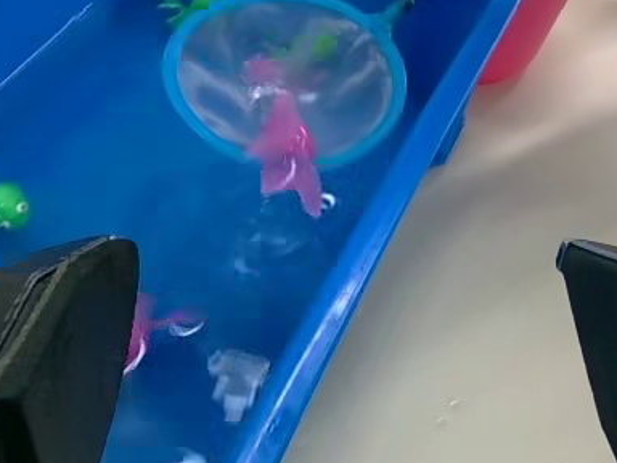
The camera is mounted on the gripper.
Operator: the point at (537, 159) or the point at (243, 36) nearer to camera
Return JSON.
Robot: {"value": "point at (243, 36)"}
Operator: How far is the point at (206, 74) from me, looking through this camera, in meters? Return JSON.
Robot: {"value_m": 0.20}
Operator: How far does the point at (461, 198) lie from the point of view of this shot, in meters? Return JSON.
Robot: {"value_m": 0.29}
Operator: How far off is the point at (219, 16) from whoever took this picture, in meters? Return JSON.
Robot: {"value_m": 0.22}
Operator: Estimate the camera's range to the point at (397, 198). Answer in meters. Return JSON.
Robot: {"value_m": 0.18}
